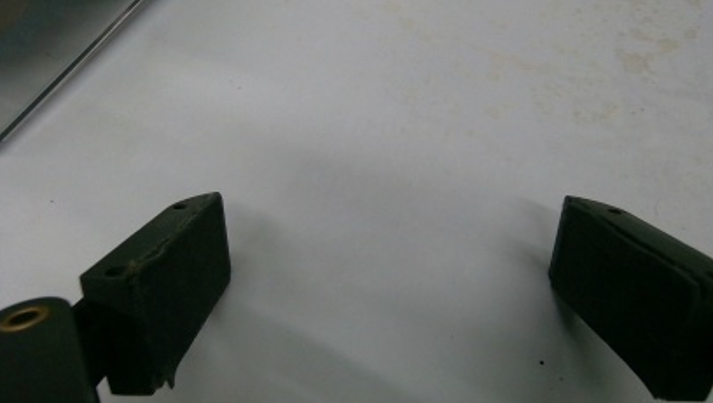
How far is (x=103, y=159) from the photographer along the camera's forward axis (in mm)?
156

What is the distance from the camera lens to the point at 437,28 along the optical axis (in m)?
0.175

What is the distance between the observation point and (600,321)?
0.087 metres

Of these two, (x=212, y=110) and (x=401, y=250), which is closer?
(x=401, y=250)

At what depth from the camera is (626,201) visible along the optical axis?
0.139 m

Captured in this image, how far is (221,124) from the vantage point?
0.525ft

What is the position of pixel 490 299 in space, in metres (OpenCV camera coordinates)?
(0.046, 0.033, 0.129)

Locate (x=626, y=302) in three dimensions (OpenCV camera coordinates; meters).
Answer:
(0.057, 0.021, 0.079)

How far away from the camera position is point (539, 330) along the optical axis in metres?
0.125

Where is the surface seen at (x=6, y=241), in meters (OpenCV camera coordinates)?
(-0.135, 0.015, 0.145)

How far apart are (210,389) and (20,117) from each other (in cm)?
14.7

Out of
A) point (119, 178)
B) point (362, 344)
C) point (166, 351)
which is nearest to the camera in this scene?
point (166, 351)

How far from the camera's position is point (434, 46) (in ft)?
0.560

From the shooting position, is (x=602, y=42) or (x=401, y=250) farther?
(x=602, y=42)

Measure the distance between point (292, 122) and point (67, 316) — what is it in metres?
0.112

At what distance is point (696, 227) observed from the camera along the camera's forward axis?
0.443ft

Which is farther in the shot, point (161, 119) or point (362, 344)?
point (161, 119)

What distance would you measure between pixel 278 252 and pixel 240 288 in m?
0.018

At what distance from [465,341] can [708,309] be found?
70mm

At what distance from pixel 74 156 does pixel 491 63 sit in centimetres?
18.3

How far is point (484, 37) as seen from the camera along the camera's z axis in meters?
0.172

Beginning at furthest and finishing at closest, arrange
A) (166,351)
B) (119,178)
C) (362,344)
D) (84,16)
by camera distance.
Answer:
(84,16)
(119,178)
(362,344)
(166,351)

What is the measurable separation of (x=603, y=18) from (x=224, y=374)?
0.217 metres
